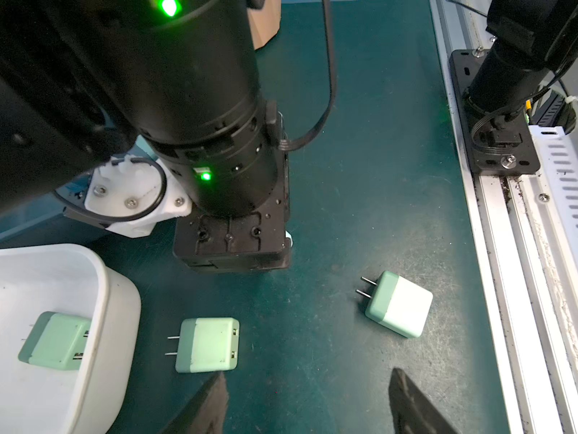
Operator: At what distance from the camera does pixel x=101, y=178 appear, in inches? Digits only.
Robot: 6.2
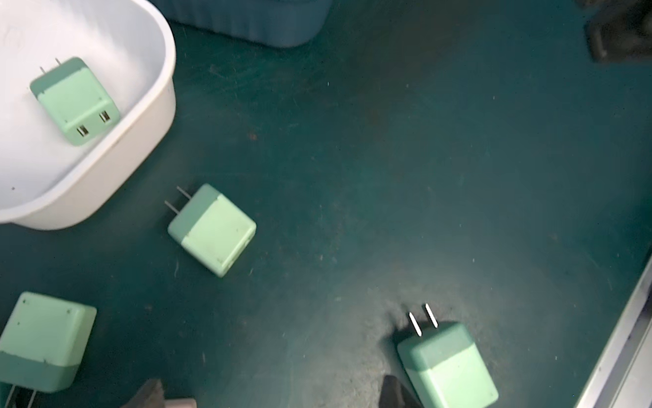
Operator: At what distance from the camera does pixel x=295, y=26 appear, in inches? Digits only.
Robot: 9.9
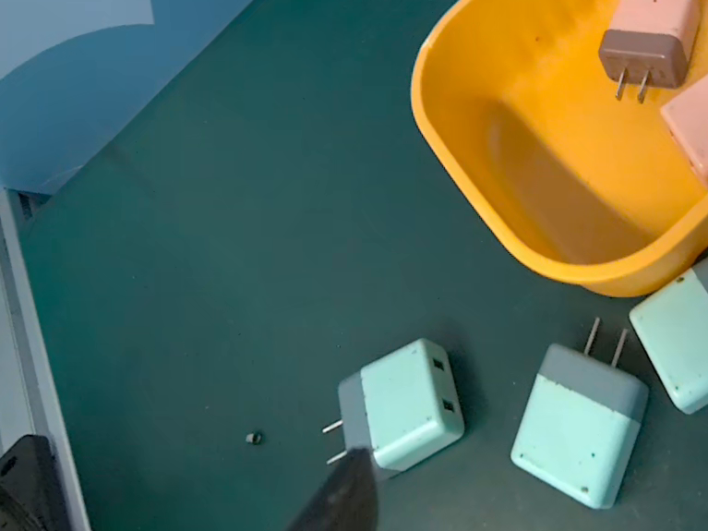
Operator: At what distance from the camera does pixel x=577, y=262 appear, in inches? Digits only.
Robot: 11.2
